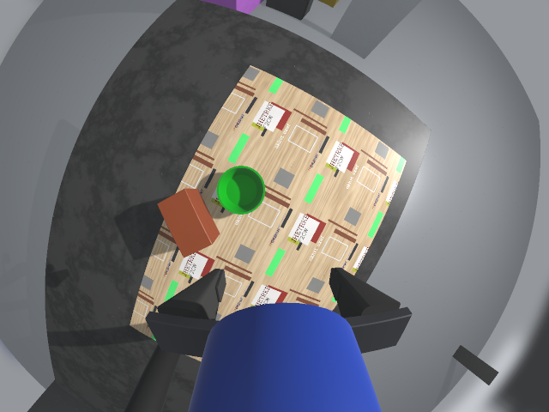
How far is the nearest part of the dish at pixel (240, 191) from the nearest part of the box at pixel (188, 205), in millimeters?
30
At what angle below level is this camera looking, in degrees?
83
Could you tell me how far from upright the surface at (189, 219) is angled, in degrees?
90
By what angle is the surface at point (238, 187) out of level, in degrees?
0
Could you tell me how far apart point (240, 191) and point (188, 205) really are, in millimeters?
114
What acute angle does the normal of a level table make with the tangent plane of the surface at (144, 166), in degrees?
90
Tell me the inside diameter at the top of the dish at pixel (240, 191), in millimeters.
77
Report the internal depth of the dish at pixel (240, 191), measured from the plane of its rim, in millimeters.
27
